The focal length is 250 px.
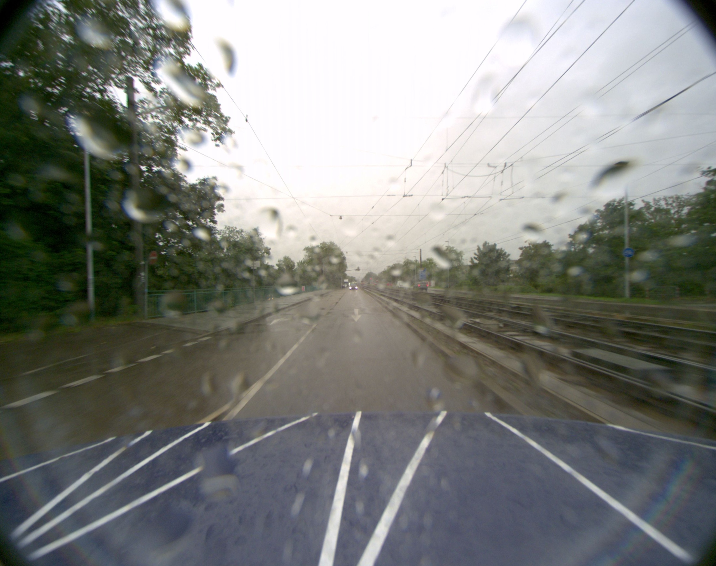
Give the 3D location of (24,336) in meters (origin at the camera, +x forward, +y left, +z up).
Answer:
(8.47, 11.30, -1.71)

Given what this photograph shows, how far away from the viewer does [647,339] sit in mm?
6664

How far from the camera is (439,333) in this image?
7051mm

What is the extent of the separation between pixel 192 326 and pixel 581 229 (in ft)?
110

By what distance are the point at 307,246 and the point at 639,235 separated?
67141mm

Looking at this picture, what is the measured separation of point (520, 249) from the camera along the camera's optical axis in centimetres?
5586

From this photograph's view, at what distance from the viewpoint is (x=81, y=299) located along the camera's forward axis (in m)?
10.8

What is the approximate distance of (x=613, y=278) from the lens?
2346 cm

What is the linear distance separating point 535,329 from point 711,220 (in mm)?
18302

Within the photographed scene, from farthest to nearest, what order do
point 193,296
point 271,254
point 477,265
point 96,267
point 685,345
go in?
1. point 477,265
2. point 271,254
3. point 193,296
4. point 96,267
5. point 685,345

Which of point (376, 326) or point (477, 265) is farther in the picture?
point (477, 265)

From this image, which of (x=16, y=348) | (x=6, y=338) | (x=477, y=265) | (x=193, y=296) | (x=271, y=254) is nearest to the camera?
(x=16, y=348)

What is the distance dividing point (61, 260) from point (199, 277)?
18.2 feet

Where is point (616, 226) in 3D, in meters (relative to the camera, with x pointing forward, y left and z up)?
(24.91, -25.47, 5.90)

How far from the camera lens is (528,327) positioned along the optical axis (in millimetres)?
8715

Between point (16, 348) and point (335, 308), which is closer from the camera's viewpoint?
point (16, 348)

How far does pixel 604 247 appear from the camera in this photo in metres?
25.4

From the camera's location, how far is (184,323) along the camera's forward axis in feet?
37.0

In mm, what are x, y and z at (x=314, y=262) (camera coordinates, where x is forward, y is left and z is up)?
(73480, 13086, 6825)

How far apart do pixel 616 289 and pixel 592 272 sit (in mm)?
2196

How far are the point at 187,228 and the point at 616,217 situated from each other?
3684 centimetres

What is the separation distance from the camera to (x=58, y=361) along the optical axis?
6509mm

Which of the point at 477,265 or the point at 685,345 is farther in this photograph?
the point at 477,265
